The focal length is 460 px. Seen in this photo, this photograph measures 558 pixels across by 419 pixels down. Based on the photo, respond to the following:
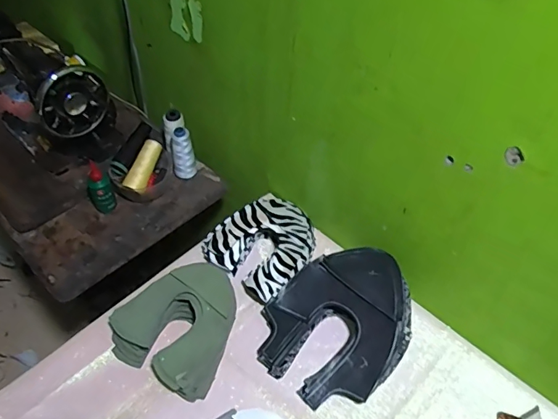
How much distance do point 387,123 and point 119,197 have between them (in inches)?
21.49

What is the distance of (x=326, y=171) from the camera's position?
787 millimetres

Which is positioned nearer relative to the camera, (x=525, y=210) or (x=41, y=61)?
(x=525, y=210)

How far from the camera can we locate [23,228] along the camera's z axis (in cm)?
84.9

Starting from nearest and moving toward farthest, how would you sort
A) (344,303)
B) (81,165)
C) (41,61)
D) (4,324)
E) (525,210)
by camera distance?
(525,210)
(344,303)
(41,61)
(81,165)
(4,324)

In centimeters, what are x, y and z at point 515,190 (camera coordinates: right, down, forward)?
(27.0, -2.1, 54.2)

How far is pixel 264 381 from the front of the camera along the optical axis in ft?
2.24

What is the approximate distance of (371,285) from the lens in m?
0.70

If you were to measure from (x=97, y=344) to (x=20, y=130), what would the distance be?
583 millimetres

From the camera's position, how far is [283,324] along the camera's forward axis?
71.3 cm

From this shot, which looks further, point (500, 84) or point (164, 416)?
point (164, 416)

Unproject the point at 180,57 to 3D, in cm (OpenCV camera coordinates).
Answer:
(-20.4, -31.4, 93.1)

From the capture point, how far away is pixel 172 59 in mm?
951

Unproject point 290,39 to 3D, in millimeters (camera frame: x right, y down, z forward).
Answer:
(15, -250, 673)

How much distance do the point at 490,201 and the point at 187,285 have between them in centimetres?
43.2

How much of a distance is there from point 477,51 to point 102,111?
0.69 m

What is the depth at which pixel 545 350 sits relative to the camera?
26.01 inches

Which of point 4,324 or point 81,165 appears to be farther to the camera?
point 4,324

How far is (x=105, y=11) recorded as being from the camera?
1109 millimetres

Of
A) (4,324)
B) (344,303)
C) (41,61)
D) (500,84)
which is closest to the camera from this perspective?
(500,84)

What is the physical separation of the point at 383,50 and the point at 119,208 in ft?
1.90

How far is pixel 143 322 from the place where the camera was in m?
0.68

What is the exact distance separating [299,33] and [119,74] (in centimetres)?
77.8
